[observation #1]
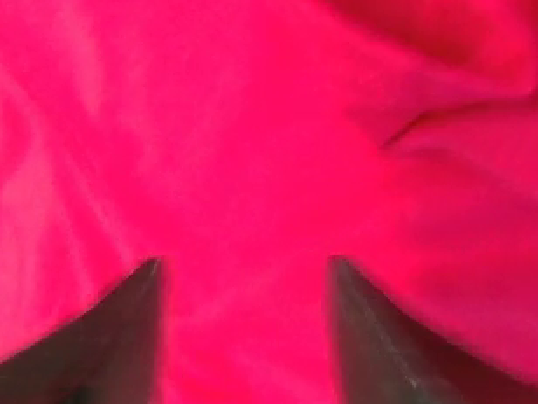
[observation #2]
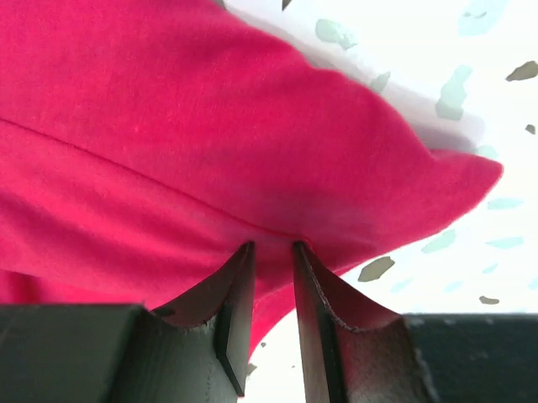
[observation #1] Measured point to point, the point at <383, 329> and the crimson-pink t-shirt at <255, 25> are 12 centimetres apart.
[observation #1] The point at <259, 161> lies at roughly 21 centimetres from the camera.
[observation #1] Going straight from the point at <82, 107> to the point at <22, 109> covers 3 centimetres.
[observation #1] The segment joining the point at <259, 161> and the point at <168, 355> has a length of 9 centimetres.
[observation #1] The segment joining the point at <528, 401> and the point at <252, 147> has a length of 14 centimetres.
